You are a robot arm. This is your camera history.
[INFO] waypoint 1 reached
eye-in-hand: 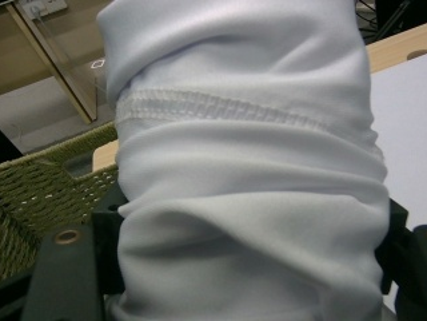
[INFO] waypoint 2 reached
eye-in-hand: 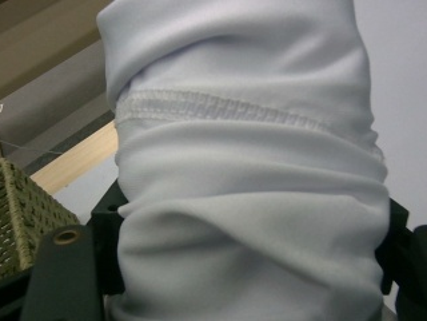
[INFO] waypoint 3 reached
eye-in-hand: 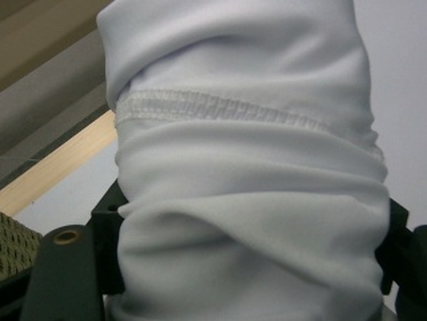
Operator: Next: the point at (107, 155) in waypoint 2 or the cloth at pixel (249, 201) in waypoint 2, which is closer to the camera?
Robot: The cloth at pixel (249, 201) in waypoint 2
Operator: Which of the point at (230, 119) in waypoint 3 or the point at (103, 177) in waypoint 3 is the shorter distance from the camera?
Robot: The point at (230, 119) in waypoint 3
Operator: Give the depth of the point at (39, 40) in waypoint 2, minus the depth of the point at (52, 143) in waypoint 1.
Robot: -252 millimetres
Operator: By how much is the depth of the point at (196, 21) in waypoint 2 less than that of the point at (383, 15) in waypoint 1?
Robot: 1396 millimetres
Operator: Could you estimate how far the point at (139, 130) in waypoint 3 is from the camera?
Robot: 70 millimetres
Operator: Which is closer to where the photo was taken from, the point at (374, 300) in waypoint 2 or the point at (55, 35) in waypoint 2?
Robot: The point at (374, 300) in waypoint 2
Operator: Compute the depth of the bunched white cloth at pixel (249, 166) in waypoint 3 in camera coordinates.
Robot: 60 millimetres
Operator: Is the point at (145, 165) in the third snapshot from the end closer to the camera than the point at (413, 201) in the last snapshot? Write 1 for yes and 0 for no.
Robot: 1
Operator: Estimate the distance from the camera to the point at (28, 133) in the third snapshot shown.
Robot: 1819 millimetres
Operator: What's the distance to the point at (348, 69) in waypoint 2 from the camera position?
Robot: 66 millimetres
